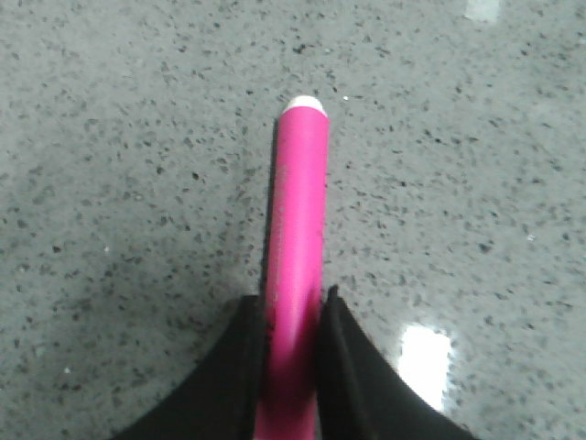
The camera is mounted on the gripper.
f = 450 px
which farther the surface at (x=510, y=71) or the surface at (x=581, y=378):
the surface at (x=510, y=71)
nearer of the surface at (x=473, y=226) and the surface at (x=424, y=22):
the surface at (x=473, y=226)
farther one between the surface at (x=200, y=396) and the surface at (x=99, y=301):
the surface at (x=99, y=301)
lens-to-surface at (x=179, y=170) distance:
14.3 cm
